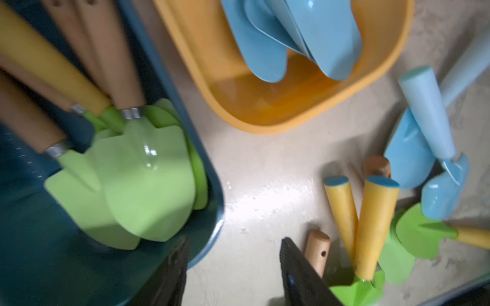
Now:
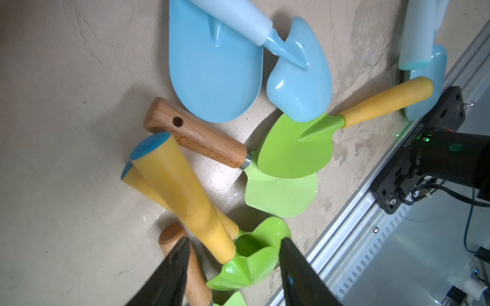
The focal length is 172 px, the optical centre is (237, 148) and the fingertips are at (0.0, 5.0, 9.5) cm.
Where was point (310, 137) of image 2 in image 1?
[425, 230]
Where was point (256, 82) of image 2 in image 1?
[422, 176]
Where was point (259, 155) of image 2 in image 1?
[395, 221]
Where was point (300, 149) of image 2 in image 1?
[417, 234]
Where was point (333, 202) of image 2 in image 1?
[412, 295]
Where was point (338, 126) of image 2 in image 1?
[449, 235]
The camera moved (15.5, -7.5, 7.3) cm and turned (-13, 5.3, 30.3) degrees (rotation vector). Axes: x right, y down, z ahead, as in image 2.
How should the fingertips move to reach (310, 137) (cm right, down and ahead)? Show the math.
In image 1: (425, 230)
Lens distortion: small
With the camera's turn undone = (425, 230) rotated by (13, -5.3, -30.3) degrees = (395, 94)
Parallax in x = 395 - 310 = 85 px
Pixels from centre = 395 - 237 = 158 px
Depth = (focal length × move right - pixels from centre × move ahead) / parallax = (172 × 15.5 - 158 × 7.3) / 85 = (2666 - 1153.4) / 85 = 1512.6 / 85 = 17.8 cm
Right of the camera = (x - centre x) × depth / focal length = (310 - 237) × 17.8 / 172 = 7.6 cm
Down from the camera = (y - centre y) × depth / focal length = (137 - 148) × 17.8 / 172 = -1.1 cm
From the fingertips = (right, down, depth) - fingertips = (7.6, -1.1, 17.8) - (0.0, 5.0, 9.5) = (7.6, -6.1, 8.3) cm
Between the fingers? no
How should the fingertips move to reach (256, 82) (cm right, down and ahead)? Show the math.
In image 1: (422, 176)
Lens distortion: small
With the camera's turn undone = (422, 176) rotated by (13, -5.3, -30.3) degrees = (379, 49)
Parallax in x = 379 - 256 = 123 px
Pixels from centre = 379 - 237 = 142 px
Depth = (focal length × move right - pixels from centre × move ahead) / parallax = (172 × 15.5 - 142 × 7.3) / 123 = (2666 - 1036.6) / 123 = 1629.4 / 123 = 13.2 cm
Right of the camera ≈ 1.5 cm
Down from the camera ≈ -4.8 cm
From the fingertips = (right, down, depth) - fingertips = (1.5, -4.8, 13.2) - (0.0, 5.0, 9.5) = (1.5, -9.8, 3.7) cm
Between the fingers? no
